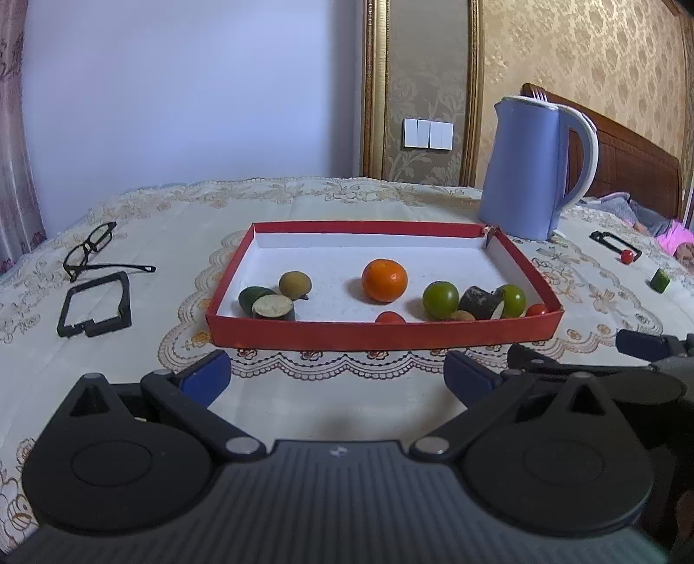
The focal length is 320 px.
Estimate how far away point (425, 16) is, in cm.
72.6
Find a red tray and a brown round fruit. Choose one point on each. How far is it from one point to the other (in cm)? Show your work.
Red tray: pixel (382, 336), depth ≈ 24.0 cm
Brown round fruit: pixel (295, 284), depth ≈ 29.4 cm
Offset across the image ≈ 8.1 cm
Depth offset = 29.4 − 24.0 = 5.4 cm
Distance = √(offset across the image² + depth offset²) = √(8.1² + 5.4²) = 9.7 cm
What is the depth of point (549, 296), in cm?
27.0
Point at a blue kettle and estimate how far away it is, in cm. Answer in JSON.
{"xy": [536, 169], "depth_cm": 41.5}
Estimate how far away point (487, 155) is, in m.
1.012
